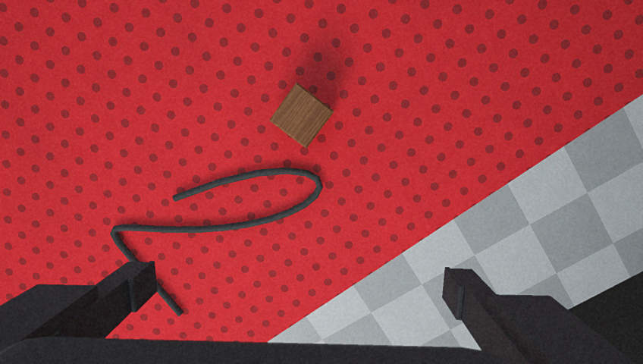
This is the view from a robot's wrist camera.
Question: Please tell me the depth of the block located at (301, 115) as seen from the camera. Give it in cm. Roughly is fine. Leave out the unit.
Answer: 22

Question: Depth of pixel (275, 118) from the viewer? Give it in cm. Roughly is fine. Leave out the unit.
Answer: 22

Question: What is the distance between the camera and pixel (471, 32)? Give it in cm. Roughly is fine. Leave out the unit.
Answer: 24

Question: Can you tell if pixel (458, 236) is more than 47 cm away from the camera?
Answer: No

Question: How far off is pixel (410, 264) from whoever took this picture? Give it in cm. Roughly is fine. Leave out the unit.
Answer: 27

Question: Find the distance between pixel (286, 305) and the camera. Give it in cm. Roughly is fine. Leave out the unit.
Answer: 28

